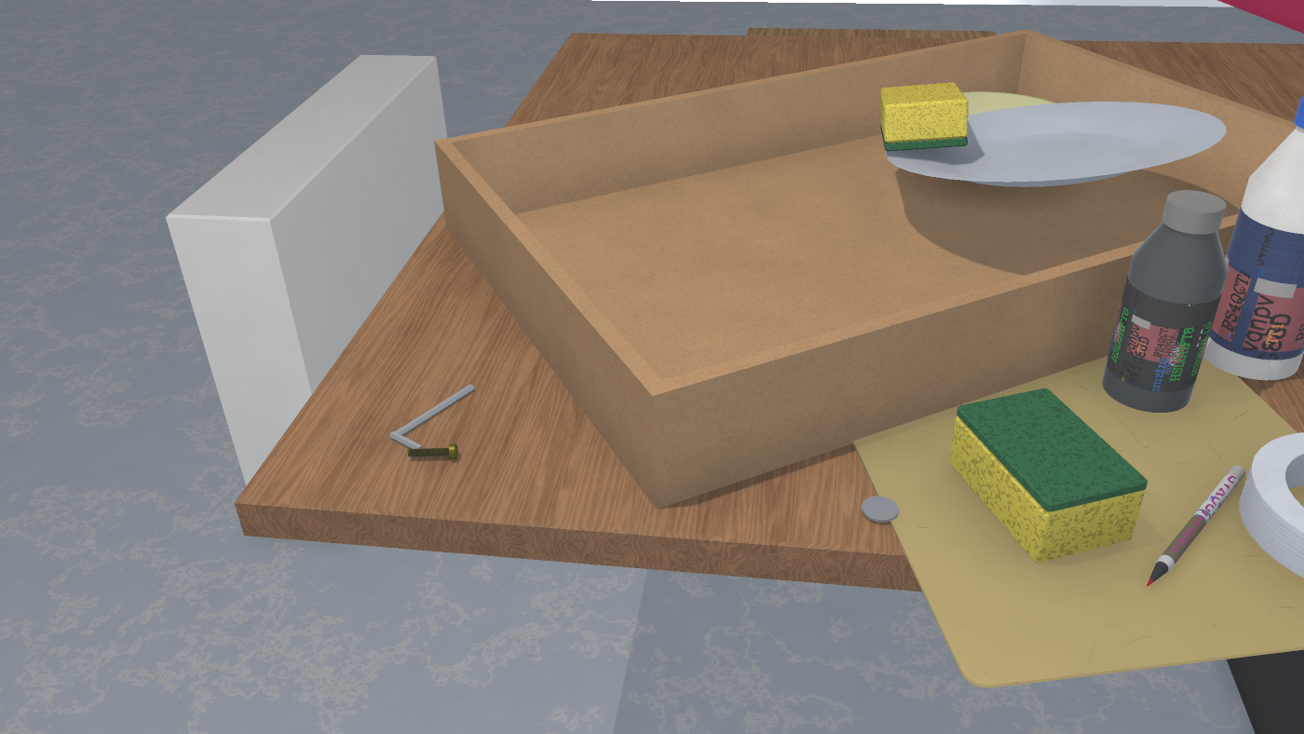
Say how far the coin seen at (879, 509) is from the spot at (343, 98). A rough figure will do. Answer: 1734 millimetres
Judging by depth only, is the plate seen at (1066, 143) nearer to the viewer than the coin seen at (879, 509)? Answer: No
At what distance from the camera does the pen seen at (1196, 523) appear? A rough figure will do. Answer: 551 millimetres
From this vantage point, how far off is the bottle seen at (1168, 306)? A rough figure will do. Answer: 607 millimetres
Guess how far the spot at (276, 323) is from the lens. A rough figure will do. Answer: 1701 millimetres
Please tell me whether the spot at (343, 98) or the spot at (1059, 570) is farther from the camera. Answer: The spot at (343, 98)
